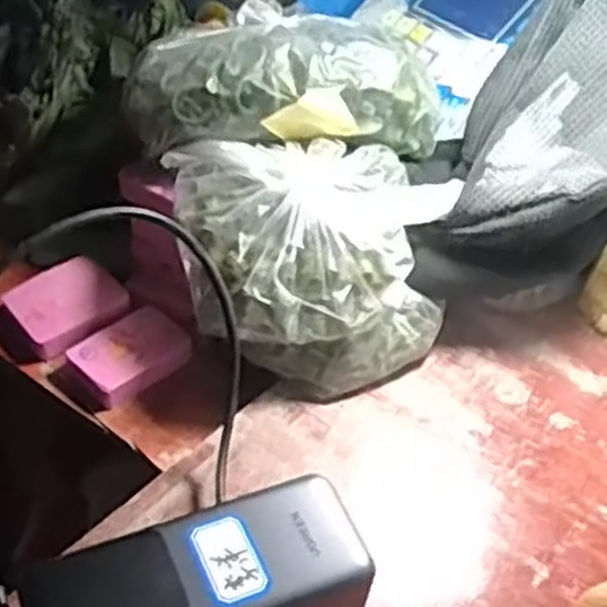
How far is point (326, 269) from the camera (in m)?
0.472
